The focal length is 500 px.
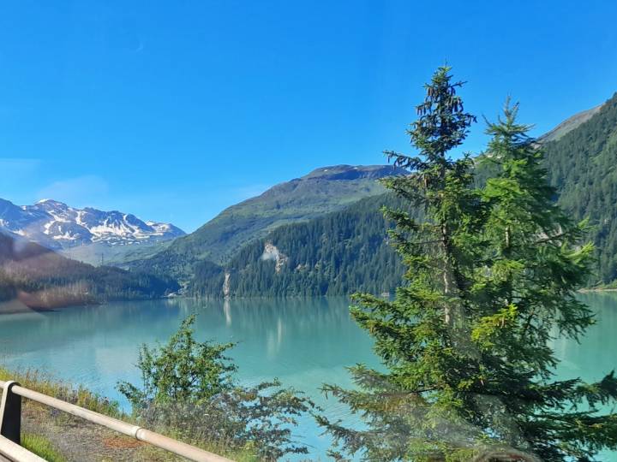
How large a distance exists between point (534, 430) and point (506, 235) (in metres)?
3.85

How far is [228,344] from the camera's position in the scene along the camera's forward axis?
54.0 ft

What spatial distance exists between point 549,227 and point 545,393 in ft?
11.4

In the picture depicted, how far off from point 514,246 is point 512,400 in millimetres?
3101

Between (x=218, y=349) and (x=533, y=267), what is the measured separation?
969 centimetres

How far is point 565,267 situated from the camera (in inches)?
406

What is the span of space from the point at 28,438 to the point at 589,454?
9294 millimetres

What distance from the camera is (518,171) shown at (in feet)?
35.5

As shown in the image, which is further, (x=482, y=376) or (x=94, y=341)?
(x=94, y=341)

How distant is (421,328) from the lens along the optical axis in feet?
33.3

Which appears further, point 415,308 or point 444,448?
point 415,308

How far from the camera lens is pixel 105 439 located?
22.3 ft

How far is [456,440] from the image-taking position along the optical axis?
8.92m

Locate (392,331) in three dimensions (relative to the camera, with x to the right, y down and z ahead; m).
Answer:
(1.79, 2.14, 10.63)

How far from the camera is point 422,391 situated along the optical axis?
9.95m

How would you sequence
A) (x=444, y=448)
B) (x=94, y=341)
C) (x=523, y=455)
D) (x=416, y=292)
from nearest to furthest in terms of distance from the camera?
(x=523, y=455), (x=444, y=448), (x=416, y=292), (x=94, y=341)

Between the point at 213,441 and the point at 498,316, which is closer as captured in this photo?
the point at 498,316

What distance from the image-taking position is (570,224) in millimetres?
11000

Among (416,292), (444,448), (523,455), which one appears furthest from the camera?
(416,292)

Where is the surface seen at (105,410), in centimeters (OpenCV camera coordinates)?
(-480, 425, 1174)

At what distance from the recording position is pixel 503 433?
9.20 meters

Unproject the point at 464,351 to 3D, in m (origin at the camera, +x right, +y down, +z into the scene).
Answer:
(3.04, 2.34, 9.74)

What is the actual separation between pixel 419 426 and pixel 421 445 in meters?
0.66
